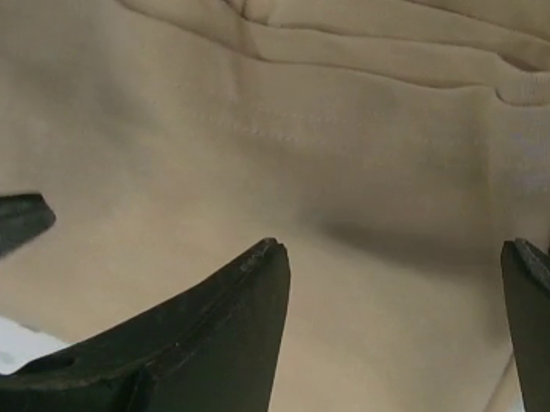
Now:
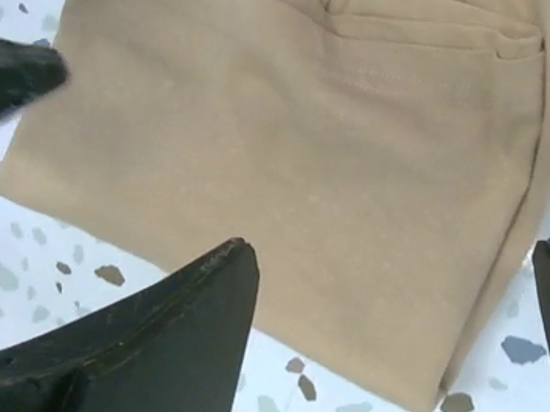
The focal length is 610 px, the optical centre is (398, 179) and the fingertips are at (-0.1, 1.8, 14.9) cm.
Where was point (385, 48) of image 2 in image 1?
[331, 80]
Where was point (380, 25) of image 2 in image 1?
[322, 43]
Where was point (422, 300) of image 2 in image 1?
out of view
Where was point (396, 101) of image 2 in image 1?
[350, 154]
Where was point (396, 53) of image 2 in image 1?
[347, 88]
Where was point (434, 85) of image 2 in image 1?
[406, 139]
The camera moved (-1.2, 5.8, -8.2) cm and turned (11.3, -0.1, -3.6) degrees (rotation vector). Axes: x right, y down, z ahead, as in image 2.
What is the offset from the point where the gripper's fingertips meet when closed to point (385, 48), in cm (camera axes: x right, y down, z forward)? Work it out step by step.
Same point in image 1: (331, 80)
Lens distortion: small
Corrected for the turn = (331, 80) rotated by (-11.3, 0.1, 3.6) degrees = (335, 197)
Parallax in y = 197 - 48 = 149 px
Pixels from centre = 197 - 179 = 18 px
Depth = (focal length × move down - pixels from centre × move ahead) / parallax = (610 × 5.8 - 18 × (-8.2)) / 149 = (3538 - (-147.6)) / 149 = 3685.6 / 149 = 24.7 cm
Right of the camera = (x - centre x) × depth / focal length = (385 - 398) × 24.7 / 610 = -0.5 cm
Down from the camera = (y - centre y) × depth / focal length = (48 - 179) × 24.7 / 610 = -5.3 cm
Offset = (right, down, depth) - fingertips = (-0.5, -5.3, 24.7) - (-0.1, 1.8, 14.9) = (-0.4, -7.1, 9.8) cm
Between the fingers? no
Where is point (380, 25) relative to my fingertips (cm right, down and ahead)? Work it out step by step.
Same point in image 1: (322, 43)
Lens distortion: small
Corrected for the turn = (322, 43) rotated by (-11.3, 0.1, 3.6) degrees = (330, 161)
Parallax in y = 161 - 25 = 136 px
Pixels from centre = 161 - 179 = -18 px
Depth = (focal length × move down - pixels from centre × move ahead) / parallax = (610 × 5.8 - (-18) × (-8.2)) / 136 = (3538 - 147.6) / 136 = 3390.4 / 136 = 24.9 cm
Right of the camera = (x - centre x) × depth / focal length = (380 - 398) × 24.9 / 610 = -0.7 cm
Down from the camera = (y - centre y) × depth / focal length = (25 - 179) × 24.9 / 610 = -6.3 cm
Offset = (right, down, depth) - fingertips = (-0.7, -6.3, 24.9) - (-0.1, 1.8, 14.9) = (-0.6, -8.1, 10.0) cm
Between the fingers? no
